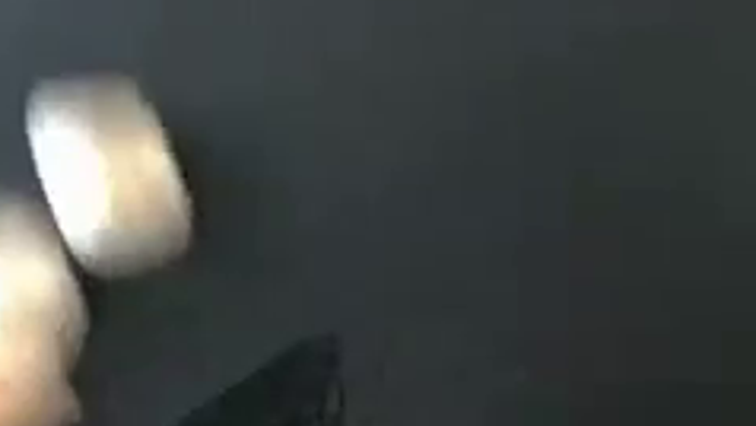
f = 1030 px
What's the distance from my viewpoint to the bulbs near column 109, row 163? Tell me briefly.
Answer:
Approximately 26.7 centimeters.
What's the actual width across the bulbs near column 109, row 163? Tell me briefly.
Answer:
3.7 centimeters wide.
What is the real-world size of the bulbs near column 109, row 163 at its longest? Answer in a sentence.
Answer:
I'd put the bulbs near column 109, row 163 at 5.8 centimeters.
